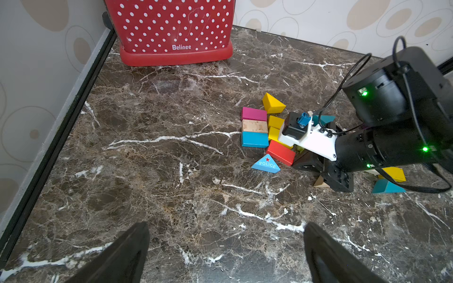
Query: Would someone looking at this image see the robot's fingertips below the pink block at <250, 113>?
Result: Yes.
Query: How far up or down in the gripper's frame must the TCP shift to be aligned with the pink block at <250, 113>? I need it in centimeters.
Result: You'd move 2.7 cm down.
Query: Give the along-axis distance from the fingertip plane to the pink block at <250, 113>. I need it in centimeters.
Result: 30.2 cm from the fingertips.
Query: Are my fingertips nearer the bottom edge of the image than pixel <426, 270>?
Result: No.
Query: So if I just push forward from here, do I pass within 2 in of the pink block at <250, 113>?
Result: no
